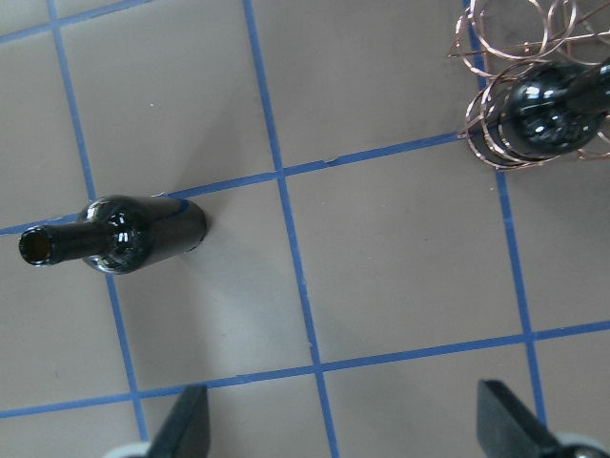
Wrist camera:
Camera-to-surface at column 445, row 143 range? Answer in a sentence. The surface at column 445, row 143 appears at a camera distance of 49.6 cm.
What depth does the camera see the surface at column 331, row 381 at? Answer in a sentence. Relative to the camera, the surface at column 331, row 381 sits at a depth of 53.2 cm.
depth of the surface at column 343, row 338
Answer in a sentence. The surface at column 343, row 338 has a depth from the camera of 52.6 cm.
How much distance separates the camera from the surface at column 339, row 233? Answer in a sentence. The surface at column 339, row 233 has a depth from the camera of 51.8 cm.
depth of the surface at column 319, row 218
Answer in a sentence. The surface at column 319, row 218 has a depth from the camera of 51.9 cm.
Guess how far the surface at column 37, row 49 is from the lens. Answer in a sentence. The surface at column 37, row 49 is at a depth of 54.8 cm.
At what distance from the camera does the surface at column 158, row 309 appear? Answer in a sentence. In camera coordinates, the surface at column 158, row 309 has a depth of 55.2 cm.
